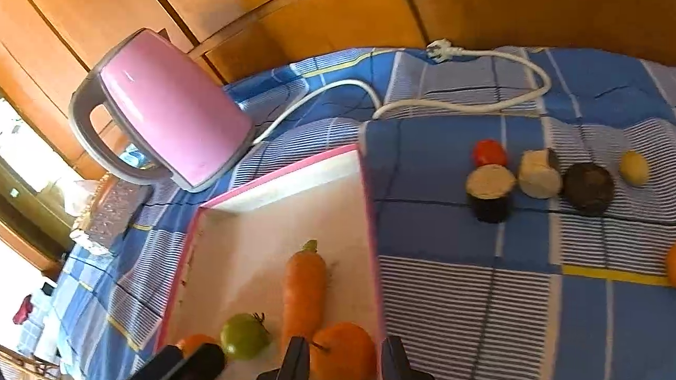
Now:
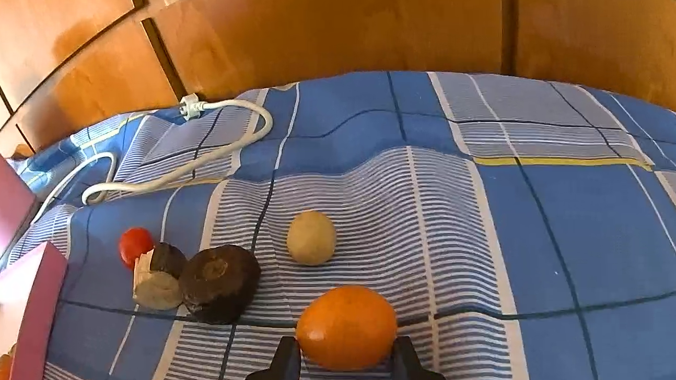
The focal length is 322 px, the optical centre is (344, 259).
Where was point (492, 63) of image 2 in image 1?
[673, 59]
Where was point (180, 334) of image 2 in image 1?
[560, 222]
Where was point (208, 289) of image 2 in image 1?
[598, 190]
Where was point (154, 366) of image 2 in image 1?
[546, 246]
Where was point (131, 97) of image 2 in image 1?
[370, 34]
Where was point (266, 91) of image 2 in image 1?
[523, 50]
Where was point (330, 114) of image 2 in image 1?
[592, 81]
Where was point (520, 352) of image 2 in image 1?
out of view
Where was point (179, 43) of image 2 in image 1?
out of view
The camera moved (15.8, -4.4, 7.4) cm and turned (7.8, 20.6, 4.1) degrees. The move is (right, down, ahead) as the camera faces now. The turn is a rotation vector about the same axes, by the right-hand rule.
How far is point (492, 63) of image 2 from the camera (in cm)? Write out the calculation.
Match in image 1: (673, 59)
Lens distortion: too large to triangulate
Depth by eye: about 27.4 cm
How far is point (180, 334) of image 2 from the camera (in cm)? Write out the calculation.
Match in image 1: (560, 222)
Lens distortion: too large to triangulate
Depth by eye: about 15.0 cm
